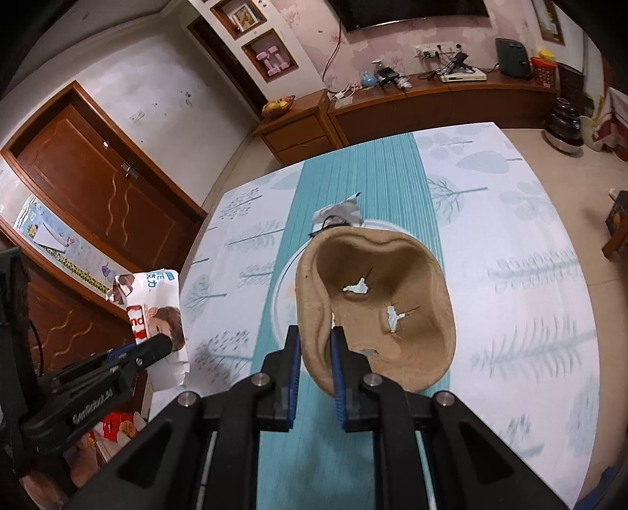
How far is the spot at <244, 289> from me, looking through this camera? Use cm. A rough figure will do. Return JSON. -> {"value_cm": 35}
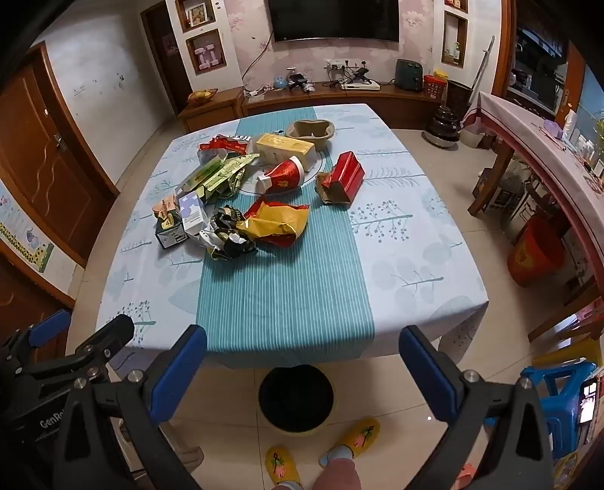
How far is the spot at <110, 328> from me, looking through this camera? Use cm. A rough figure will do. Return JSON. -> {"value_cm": 10}
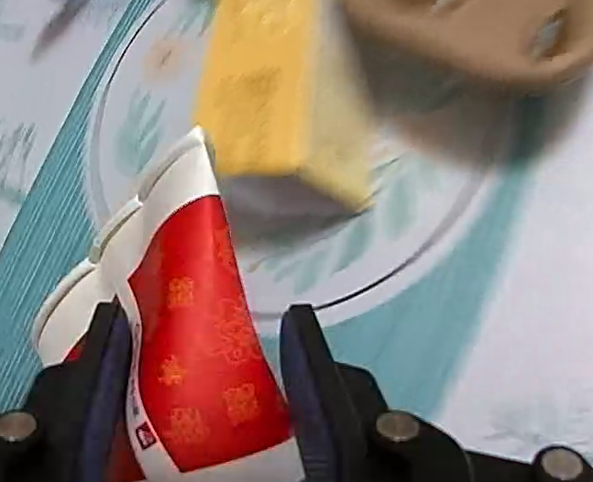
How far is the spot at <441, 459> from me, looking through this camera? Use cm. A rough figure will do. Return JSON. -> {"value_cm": 7}
